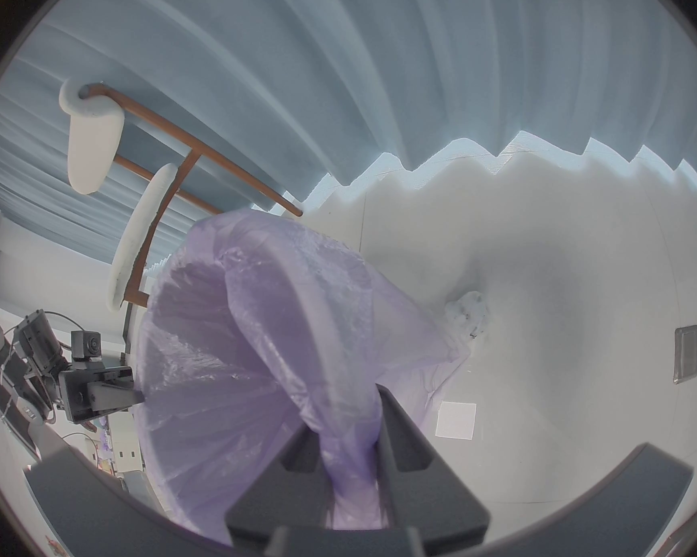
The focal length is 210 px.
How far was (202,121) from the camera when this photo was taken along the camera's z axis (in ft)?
1.220

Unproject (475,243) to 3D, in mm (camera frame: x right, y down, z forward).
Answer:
(275, -78, 403)

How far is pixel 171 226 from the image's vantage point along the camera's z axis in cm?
93.6

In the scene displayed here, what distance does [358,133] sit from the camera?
0.503 meters

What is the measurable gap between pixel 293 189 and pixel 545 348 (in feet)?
2.671

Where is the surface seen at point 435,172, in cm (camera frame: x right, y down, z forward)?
(23.7, -29.5, 50.9)

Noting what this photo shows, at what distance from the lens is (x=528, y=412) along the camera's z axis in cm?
25.7

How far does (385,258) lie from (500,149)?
1.335 ft

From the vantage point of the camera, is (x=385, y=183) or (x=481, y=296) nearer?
(x=481, y=296)

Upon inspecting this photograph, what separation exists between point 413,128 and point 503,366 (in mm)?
550

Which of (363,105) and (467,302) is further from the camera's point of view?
(363,105)

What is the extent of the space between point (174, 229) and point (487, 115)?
1.484m

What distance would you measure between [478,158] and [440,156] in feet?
0.354

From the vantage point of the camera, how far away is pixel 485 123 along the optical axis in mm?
350

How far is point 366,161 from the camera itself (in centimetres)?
59.2

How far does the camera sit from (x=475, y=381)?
1.082ft

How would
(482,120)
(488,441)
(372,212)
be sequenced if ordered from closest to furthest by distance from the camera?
(488,441)
(482,120)
(372,212)

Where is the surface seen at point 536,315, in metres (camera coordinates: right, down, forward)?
(0.355, 0.066, 0.300)

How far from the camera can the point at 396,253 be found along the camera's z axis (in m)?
0.500

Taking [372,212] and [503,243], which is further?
[372,212]

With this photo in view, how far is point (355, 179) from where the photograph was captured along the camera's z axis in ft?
2.147

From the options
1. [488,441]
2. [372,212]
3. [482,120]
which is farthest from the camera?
[372,212]

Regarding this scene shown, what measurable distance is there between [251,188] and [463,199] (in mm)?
721
